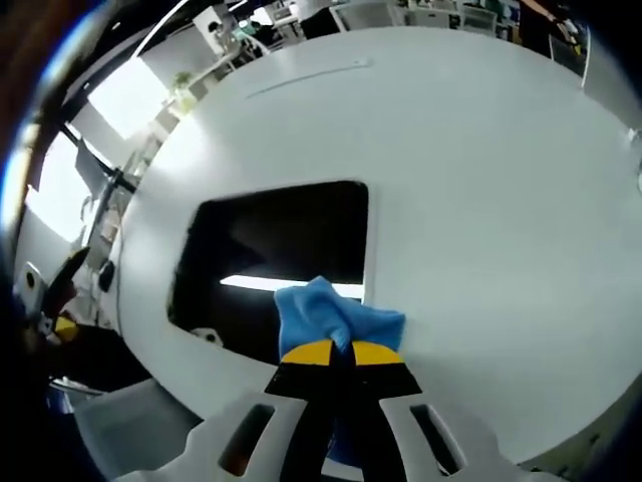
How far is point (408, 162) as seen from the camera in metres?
0.18

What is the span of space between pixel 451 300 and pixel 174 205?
0.40 metres

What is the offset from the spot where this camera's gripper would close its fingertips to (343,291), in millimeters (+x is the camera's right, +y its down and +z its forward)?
(-2, -24, 17)

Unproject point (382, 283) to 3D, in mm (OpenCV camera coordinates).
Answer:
(36, 26, 144)

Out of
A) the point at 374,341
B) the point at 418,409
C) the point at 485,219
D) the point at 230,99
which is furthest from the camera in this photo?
the point at 230,99

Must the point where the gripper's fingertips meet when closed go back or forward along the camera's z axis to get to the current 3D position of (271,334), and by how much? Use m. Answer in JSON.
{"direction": "forward", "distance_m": 0.019}

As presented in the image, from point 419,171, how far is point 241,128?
0.32m

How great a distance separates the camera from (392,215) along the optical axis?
16.2cm

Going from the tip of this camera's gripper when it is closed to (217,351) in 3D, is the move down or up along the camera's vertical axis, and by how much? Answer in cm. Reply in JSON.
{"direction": "down", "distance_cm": 4.3}

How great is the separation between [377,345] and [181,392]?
23.2 cm

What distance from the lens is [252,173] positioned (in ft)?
0.78

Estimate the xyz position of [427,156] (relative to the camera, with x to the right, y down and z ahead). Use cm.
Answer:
(9.3, -8.6, 17.4)

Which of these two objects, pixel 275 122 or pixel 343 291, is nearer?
pixel 343 291

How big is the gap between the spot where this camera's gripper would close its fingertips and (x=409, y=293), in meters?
0.05

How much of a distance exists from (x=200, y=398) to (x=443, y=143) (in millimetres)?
362

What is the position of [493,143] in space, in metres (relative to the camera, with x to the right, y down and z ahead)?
(0.176, -0.111, 0.158)

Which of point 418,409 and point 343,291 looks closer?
point 418,409

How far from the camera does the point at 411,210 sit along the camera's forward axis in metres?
0.16

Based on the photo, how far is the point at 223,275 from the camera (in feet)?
0.60

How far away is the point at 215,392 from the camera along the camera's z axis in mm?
143

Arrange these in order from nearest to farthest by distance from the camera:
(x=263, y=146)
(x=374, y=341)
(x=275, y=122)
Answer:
1. (x=374, y=341)
2. (x=263, y=146)
3. (x=275, y=122)

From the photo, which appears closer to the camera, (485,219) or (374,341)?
(374,341)

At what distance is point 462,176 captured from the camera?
15.6 centimetres

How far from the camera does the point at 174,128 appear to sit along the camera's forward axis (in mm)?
3110

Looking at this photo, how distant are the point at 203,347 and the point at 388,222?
0.687 ft

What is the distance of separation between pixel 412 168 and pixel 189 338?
284mm

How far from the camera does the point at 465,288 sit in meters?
0.12
